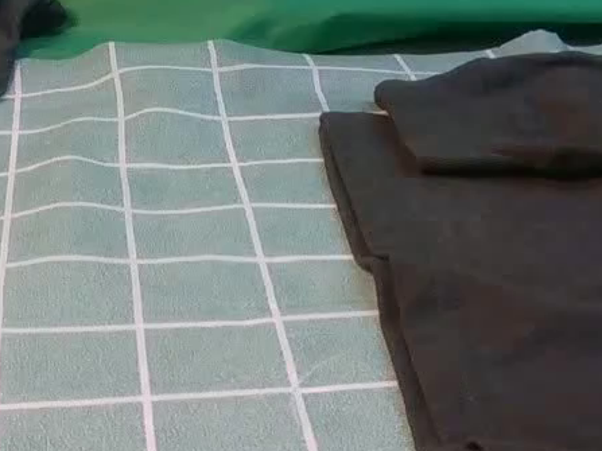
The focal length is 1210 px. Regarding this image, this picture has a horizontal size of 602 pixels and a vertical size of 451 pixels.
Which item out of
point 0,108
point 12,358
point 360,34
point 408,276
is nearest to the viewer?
point 12,358

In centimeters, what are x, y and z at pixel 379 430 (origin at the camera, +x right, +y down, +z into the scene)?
(2.4, 6.3, 37.1)

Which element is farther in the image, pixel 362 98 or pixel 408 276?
pixel 362 98

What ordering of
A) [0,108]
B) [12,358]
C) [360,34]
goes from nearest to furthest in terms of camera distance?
[12,358] < [0,108] < [360,34]

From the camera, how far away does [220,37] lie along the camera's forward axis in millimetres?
615

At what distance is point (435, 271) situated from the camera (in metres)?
0.442

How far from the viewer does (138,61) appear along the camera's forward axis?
0.597m

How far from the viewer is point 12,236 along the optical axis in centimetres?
45.9

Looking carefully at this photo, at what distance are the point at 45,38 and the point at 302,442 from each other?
12.90 inches

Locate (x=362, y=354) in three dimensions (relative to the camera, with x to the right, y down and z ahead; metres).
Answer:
(0.021, 0.043, 0.404)

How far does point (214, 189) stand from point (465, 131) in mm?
116

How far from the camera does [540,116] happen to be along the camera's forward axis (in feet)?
1.802

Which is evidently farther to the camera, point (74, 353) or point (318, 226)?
point (318, 226)

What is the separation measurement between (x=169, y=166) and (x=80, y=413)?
6.48 inches

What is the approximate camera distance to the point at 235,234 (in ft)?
1.528

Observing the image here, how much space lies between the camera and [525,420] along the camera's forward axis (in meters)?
0.372

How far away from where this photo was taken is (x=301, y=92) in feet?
1.897

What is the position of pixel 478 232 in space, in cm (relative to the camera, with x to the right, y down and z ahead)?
(6.7, 0.3, 46.6)

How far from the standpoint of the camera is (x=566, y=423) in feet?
1.217

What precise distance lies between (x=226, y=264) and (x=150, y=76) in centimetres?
16.5

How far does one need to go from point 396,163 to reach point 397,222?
49mm

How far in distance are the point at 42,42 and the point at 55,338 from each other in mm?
253
